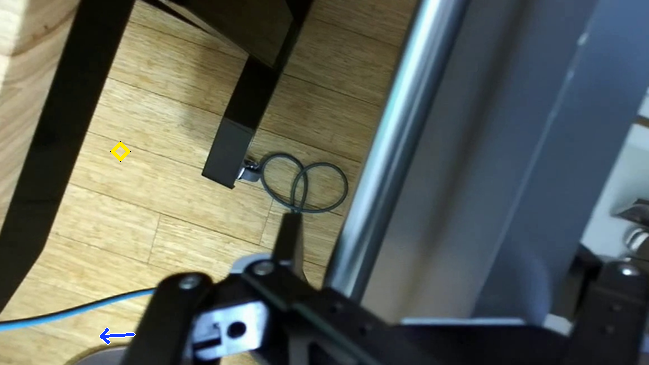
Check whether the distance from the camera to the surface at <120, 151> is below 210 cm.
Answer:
Yes
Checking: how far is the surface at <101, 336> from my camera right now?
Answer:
Seen from the camera, the surface at <101, 336> lies at a depth of 106.8 cm.
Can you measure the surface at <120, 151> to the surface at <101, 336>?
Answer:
The actual distance between the surface at <120, 151> and the surface at <101, 336> is close to 48.4 cm.
